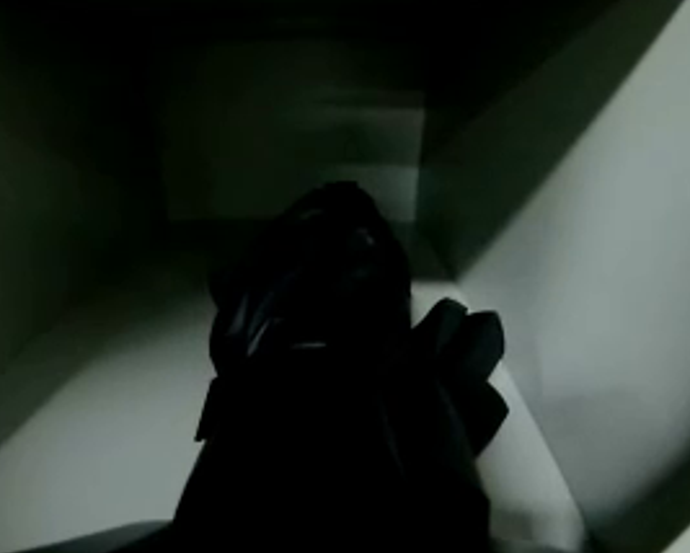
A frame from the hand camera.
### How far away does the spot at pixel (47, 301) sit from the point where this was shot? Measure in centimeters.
Roughly 21.1 cm.

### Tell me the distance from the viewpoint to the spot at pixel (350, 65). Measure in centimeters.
I'd say 38.0 cm.

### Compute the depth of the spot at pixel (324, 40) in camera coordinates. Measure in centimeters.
The camera is 36.9 cm from the spot at pixel (324, 40).

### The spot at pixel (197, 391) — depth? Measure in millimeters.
175 mm.

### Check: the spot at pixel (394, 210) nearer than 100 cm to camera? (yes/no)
yes

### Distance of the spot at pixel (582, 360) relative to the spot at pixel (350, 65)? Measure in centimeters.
Estimated: 35.3 cm.

